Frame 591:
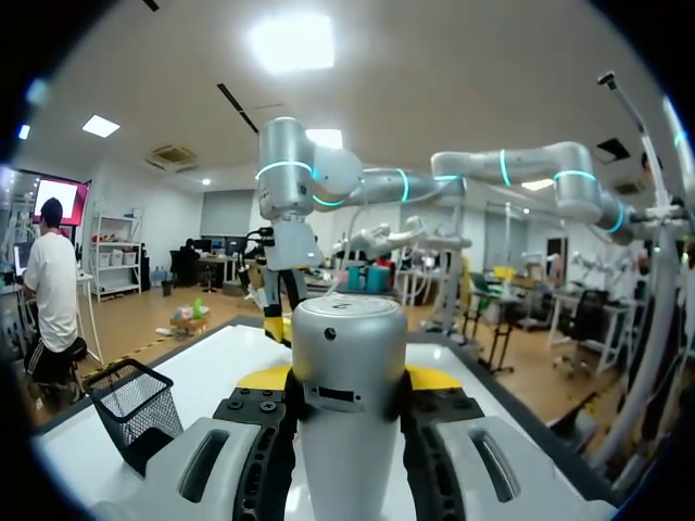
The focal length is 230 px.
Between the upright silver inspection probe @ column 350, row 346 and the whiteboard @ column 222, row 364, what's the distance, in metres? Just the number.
0.40
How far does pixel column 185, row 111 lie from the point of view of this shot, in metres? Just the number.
1.70
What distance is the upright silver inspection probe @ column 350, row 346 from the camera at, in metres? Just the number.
0.08
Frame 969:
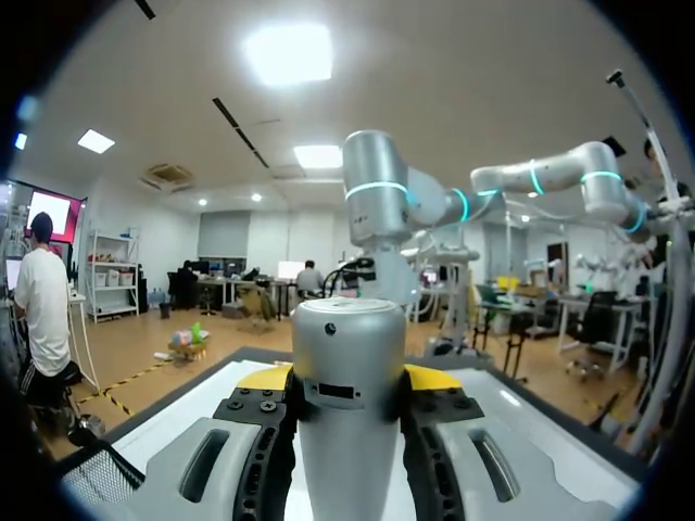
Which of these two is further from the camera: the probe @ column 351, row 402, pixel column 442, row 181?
pixel column 442, row 181
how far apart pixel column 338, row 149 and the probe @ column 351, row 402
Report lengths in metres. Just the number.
3.16
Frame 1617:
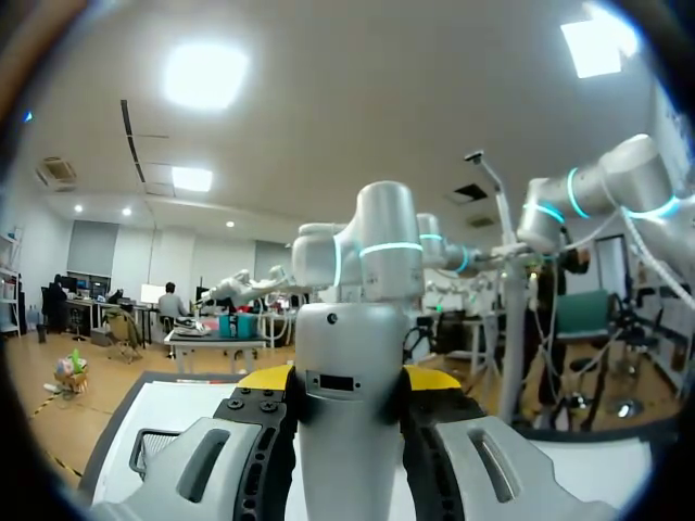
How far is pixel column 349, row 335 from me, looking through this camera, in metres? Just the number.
0.08
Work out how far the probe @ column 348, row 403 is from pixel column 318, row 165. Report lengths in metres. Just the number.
2.87
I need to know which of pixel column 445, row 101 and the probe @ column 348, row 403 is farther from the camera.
pixel column 445, row 101
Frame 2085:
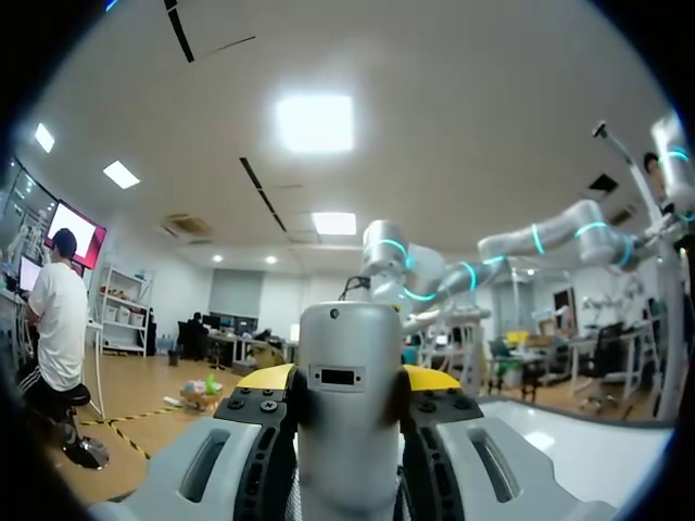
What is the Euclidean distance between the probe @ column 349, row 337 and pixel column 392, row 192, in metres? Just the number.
2.76
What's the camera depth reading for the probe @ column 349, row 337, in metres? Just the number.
0.09
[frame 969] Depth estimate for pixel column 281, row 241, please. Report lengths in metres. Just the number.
4.86
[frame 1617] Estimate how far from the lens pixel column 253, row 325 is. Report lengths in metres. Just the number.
1.54
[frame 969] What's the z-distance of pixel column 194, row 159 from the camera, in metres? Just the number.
2.55
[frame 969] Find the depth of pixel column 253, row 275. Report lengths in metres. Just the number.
4.62
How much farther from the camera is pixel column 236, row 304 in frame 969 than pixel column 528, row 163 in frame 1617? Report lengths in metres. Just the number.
2.15
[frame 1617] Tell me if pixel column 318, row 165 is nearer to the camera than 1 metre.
no
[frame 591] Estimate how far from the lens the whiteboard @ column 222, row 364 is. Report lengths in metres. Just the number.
0.36
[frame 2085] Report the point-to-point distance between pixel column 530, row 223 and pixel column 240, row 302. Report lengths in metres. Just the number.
6.14
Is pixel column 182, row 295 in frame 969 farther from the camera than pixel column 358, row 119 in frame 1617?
yes
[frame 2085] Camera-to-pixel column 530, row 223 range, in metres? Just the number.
2.80
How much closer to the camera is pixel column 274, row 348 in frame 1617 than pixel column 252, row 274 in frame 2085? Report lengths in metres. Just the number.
0.78
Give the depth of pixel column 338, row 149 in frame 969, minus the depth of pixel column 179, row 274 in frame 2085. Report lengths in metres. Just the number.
-1.51
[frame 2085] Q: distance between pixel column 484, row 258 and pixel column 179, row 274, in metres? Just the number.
5.75
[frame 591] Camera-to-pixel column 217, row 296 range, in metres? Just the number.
3.93
